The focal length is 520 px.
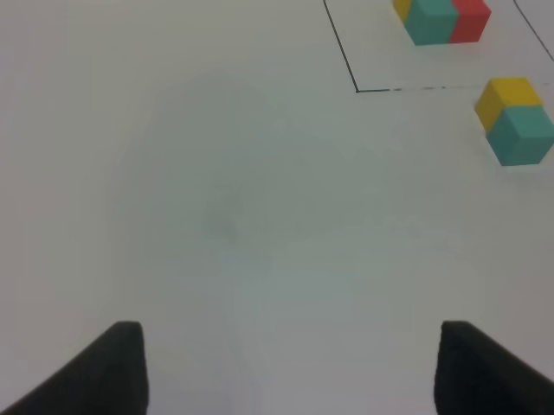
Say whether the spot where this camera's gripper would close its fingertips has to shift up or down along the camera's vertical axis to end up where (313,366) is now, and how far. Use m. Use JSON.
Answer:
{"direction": "down", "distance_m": 0.074}

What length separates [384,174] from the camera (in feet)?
1.53

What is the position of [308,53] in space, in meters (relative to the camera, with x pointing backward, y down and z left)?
(-0.561, -0.168, -0.029)

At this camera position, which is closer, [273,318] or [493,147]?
[273,318]

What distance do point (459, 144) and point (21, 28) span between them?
1.484ft

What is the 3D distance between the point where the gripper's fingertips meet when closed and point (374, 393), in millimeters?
247

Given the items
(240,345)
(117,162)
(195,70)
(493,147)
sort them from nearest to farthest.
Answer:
1. (240,345)
2. (117,162)
3. (493,147)
4. (195,70)

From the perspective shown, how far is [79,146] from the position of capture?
17.79 inches

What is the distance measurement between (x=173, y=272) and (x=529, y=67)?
0.45m

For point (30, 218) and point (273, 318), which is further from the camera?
point (30, 218)

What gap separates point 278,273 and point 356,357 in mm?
83

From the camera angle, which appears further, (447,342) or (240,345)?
(240,345)

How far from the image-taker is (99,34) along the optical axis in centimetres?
54.6

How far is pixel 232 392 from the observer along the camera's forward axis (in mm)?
338

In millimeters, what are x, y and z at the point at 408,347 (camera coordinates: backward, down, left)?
(-368, 95, -88)

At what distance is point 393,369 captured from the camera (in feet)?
1.17

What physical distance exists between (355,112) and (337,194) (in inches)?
4.19

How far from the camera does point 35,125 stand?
461mm

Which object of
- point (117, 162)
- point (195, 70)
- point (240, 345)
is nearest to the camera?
point (240, 345)

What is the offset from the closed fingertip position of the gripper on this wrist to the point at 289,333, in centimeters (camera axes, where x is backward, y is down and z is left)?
(-24.2, 5.5, -0.2)

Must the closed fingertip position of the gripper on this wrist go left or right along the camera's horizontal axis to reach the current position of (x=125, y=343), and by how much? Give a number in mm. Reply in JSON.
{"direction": "left", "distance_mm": 35}

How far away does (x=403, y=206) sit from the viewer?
0.45 m

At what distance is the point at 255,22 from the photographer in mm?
584

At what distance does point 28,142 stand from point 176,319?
0.21m

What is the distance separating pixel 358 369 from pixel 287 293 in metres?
0.07

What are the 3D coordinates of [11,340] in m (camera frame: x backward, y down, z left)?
(-0.345, 0.084, 0.176)

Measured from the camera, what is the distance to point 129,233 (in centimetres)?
40.3
